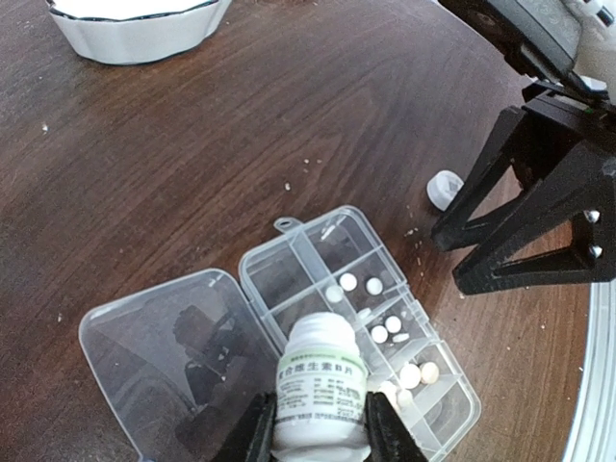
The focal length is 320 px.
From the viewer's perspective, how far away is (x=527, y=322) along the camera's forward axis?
190 mm

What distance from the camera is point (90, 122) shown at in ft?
0.480

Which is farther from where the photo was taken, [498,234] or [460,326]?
[460,326]

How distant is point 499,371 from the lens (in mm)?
167

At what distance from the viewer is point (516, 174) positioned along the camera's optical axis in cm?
14.9

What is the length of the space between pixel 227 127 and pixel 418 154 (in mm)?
129

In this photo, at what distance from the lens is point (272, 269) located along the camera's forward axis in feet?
0.477

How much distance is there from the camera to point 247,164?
16.8 centimetres

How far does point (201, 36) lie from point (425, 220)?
0.194 metres

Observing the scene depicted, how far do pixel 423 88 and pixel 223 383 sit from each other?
0.270 metres

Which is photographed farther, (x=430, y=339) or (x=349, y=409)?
(x=430, y=339)

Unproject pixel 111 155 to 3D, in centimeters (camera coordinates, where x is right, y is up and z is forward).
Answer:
(-10.9, 4.5, 14.4)

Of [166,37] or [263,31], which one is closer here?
[166,37]

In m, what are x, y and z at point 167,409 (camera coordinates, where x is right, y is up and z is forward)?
(-0.061, -0.069, 0.111)

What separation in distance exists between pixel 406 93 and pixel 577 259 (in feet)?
0.616

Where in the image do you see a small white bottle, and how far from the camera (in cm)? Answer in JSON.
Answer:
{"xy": [318, 390], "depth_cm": 8.1}

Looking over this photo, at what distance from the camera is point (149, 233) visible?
5.39 inches

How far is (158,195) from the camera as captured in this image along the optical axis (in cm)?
14.5
